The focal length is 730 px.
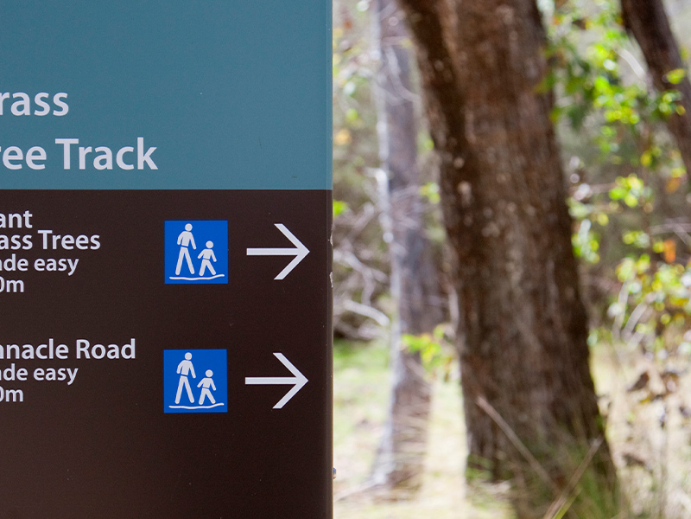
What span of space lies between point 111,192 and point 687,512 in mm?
2975

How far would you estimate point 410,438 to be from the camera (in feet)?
24.1

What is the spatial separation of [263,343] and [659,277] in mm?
3569

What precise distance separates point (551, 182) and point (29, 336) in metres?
2.90

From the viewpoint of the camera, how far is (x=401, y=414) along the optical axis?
7.62m

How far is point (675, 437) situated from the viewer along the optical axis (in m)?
4.43

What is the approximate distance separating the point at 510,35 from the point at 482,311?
1.43 m

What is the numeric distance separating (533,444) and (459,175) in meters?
1.44

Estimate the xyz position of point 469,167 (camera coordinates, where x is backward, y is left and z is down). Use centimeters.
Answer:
(-383, -65, -48)

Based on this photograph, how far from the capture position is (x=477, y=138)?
12.4 feet

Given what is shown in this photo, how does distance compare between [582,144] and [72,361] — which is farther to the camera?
[582,144]

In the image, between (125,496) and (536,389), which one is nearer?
(125,496)

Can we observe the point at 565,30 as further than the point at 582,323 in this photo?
Yes

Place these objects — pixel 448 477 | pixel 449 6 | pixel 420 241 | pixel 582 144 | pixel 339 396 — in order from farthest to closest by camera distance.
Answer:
pixel 582 144, pixel 339 396, pixel 420 241, pixel 448 477, pixel 449 6

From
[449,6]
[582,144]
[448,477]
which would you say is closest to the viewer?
[449,6]

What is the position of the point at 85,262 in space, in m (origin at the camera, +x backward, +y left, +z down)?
(-1.62, 0.59, 0.01)

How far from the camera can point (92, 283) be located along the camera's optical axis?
1619mm

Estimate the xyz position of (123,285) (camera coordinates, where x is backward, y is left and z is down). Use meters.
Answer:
(-1.62, 0.50, 0.06)

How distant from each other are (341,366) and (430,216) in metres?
3.62

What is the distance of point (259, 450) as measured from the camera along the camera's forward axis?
65.3 inches

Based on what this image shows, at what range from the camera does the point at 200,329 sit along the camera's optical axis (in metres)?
1.63

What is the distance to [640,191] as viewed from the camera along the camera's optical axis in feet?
15.1

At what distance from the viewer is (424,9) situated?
12.5 ft
